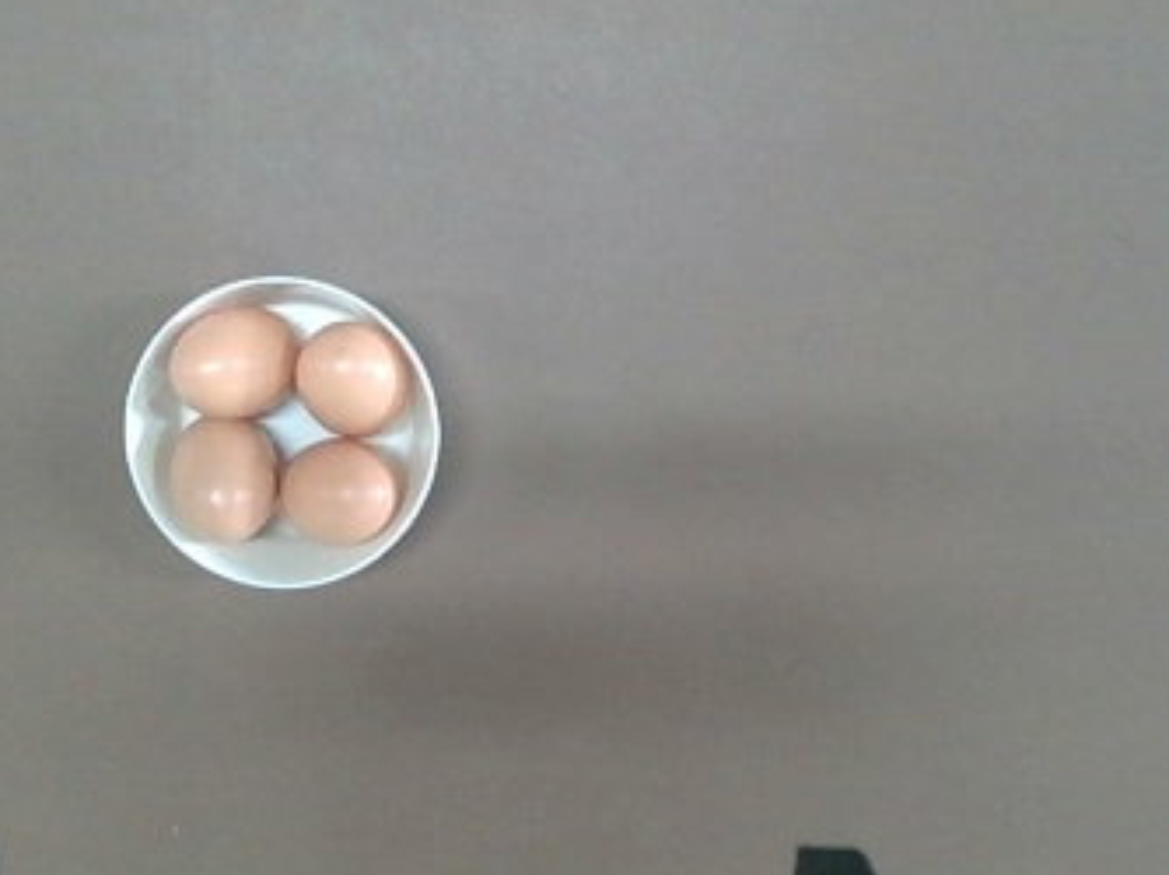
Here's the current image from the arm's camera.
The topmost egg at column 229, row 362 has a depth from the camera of 51 centimetres.
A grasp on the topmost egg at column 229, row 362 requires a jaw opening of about 5 centimetres.
